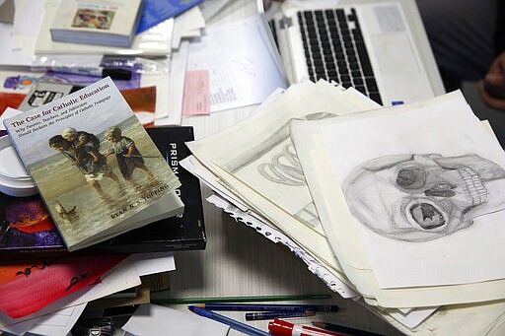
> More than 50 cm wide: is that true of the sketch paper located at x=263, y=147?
no
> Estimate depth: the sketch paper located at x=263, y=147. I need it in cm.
Close to 98.7 cm.
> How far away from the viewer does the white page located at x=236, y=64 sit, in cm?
It's roughly 119.8 cm from the lens.
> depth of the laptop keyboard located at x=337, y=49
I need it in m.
1.178 m, roughly.
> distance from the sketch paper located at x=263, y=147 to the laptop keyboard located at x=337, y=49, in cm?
Just about 26.3 cm.
